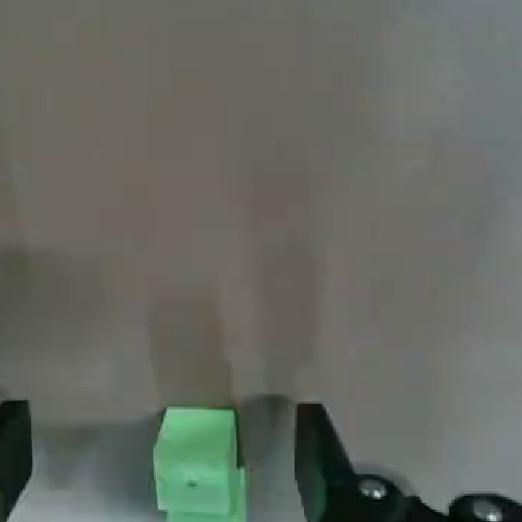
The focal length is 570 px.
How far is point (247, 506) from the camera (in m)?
0.173
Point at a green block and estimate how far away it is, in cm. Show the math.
Pixel: (195, 448)
Edges: (192, 512), (197, 409)
Size in pixels = sqrt((197 - 192)**2 + (512 - 409)**2) = 103 px
Physical size ~ 2.7 cm
Depth = focal length * physical size / size in pixels = 570 * 2.7 / 103 = 14.9 cm
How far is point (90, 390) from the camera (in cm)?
16.7
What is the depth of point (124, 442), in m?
0.172
